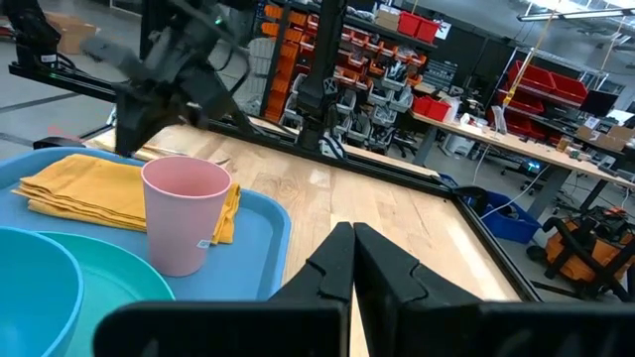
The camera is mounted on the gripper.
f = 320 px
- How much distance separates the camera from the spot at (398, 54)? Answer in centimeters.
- 206.4 cm or so.
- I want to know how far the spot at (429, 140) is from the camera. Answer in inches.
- It's roughly 104.1 in from the lens.
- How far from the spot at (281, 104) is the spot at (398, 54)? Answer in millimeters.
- Roughly 970 mm in a straight line.
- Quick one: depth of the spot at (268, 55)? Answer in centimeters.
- I'd estimate 249.2 cm.
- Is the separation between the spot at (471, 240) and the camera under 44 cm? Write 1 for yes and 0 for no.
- 0
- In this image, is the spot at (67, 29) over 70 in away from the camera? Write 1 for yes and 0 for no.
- 1
